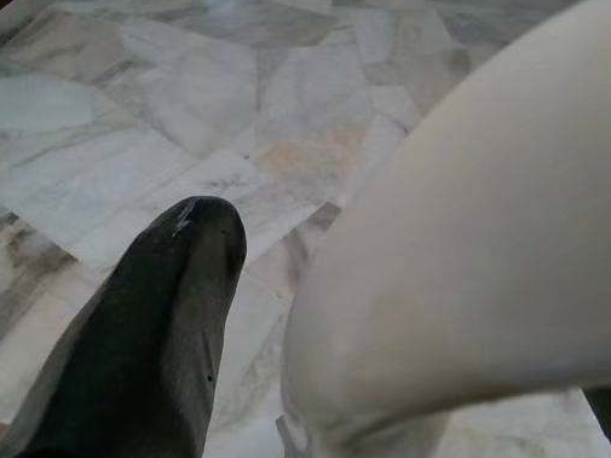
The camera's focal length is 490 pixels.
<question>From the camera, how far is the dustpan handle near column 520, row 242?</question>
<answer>2.0 in.</answer>
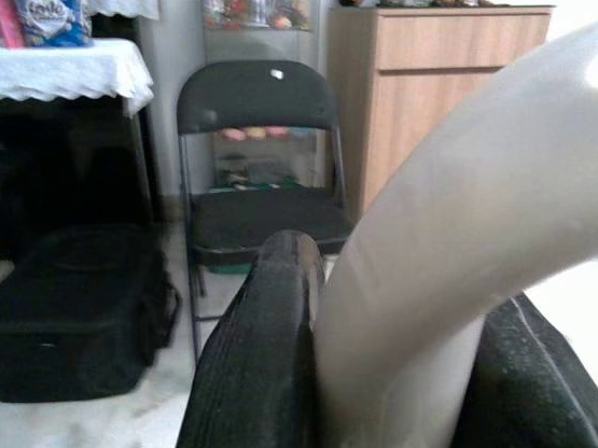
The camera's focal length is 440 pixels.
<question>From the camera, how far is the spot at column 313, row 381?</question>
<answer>2.4 in.</answer>
